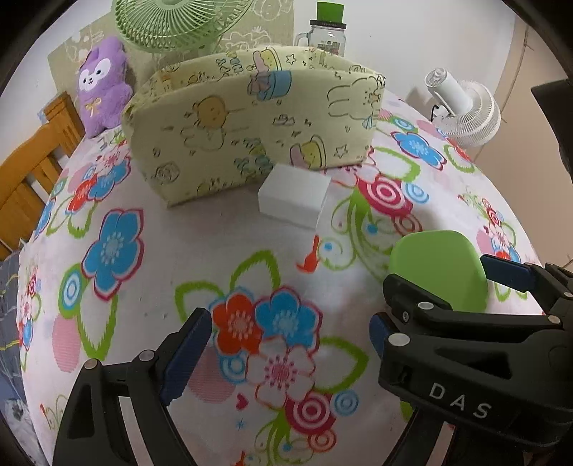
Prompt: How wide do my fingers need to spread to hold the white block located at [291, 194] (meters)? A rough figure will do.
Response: ~0.05 meters

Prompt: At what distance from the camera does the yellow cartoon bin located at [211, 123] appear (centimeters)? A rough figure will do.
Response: ~12 centimeters

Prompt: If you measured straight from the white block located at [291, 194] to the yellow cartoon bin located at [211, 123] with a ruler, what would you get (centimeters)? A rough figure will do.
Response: ~7 centimeters

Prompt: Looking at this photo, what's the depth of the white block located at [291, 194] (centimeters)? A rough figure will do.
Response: ~15 centimeters

